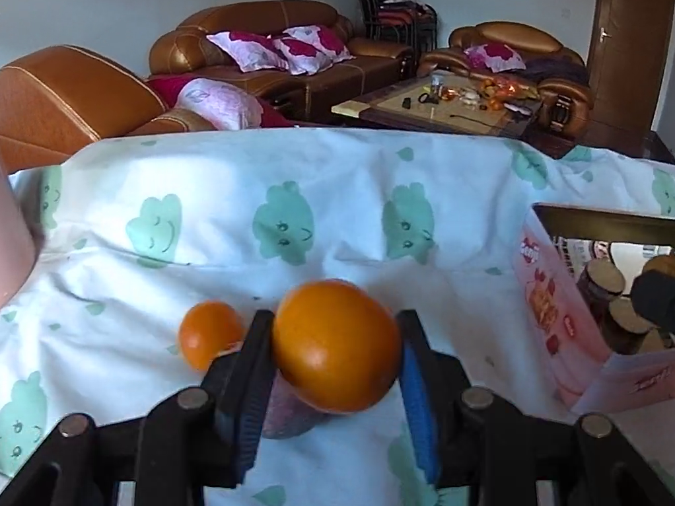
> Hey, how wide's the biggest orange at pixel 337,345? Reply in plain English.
Somewhere near 3.6 cm.
